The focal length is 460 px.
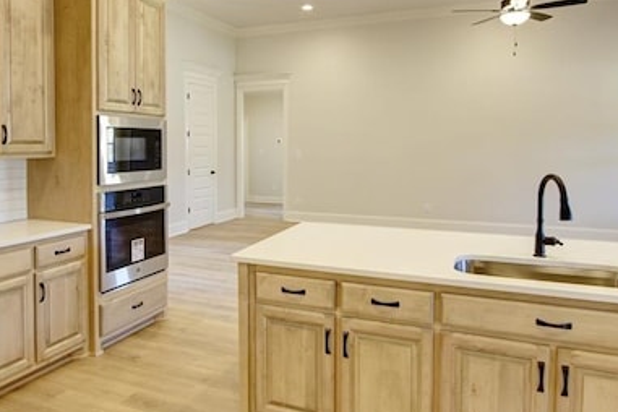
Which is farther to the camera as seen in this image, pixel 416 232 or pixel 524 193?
pixel 524 193

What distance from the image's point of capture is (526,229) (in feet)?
22.9

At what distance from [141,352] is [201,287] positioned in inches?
55.7

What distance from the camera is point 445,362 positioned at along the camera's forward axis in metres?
2.00

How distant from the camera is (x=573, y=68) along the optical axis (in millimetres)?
6532

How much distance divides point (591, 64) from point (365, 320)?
6.15 metres

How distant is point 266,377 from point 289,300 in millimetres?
401

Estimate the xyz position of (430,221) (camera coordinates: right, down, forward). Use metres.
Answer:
(1.86, 0.21, 7.48)

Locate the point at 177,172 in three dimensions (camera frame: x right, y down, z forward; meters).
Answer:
(-1.99, -0.51, 6.82)

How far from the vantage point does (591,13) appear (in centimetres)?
636

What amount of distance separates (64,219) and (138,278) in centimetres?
71

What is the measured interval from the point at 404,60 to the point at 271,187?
468 cm

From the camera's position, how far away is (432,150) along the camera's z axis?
23.9 ft

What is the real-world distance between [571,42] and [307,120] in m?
3.97

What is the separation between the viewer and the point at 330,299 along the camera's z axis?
2113mm

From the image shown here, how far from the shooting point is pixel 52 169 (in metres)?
3.07

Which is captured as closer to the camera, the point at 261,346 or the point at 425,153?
the point at 261,346

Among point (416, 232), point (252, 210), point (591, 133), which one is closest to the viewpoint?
point (416, 232)

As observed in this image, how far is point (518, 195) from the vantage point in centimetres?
701

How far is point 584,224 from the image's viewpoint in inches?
269

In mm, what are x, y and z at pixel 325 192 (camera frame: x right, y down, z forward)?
(241, -261, 7931)

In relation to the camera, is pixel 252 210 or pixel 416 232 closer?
pixel 416 232

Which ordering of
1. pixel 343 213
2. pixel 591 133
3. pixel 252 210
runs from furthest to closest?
pixel 252 210
pixel 343 213
pixel 591 133
